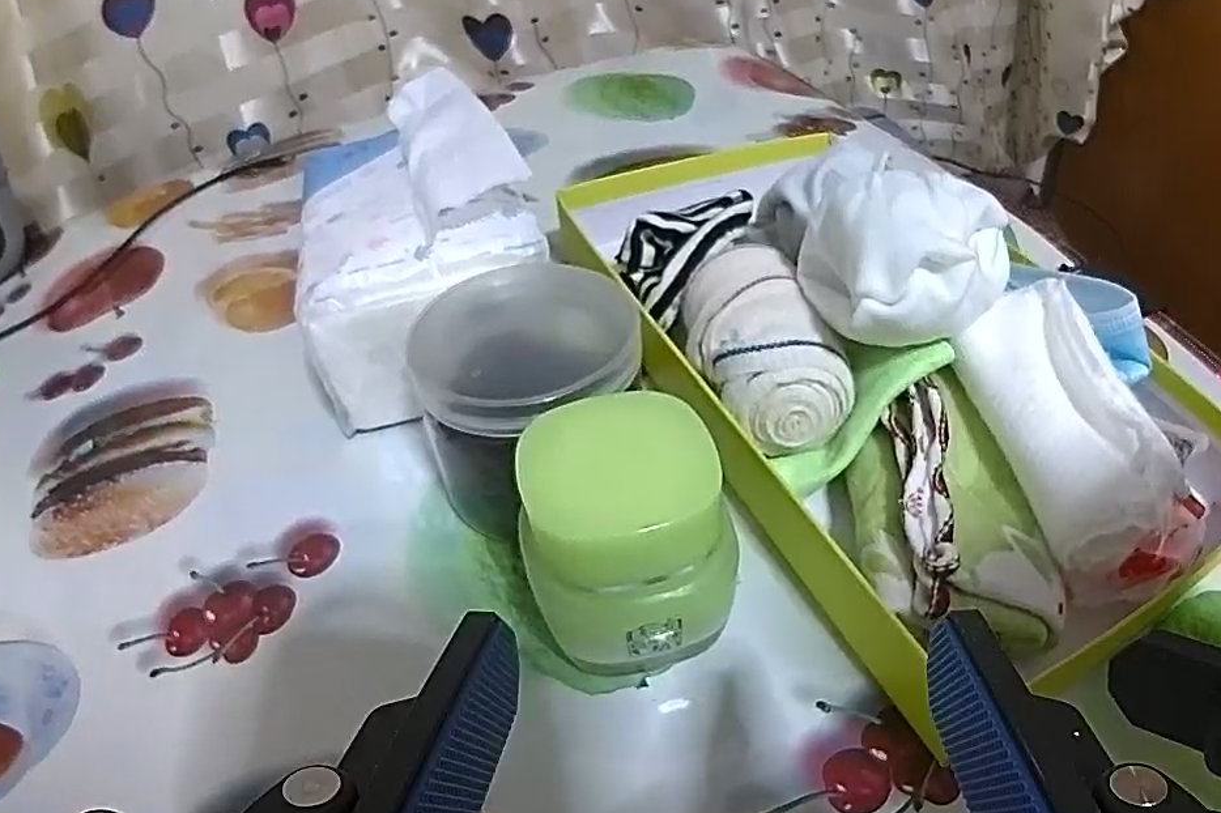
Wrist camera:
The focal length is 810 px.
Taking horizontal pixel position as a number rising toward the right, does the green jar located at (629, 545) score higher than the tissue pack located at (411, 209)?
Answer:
Yes.
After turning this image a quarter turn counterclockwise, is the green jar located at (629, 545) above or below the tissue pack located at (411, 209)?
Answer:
Above.
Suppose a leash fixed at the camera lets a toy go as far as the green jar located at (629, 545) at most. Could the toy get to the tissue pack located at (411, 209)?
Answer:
No.
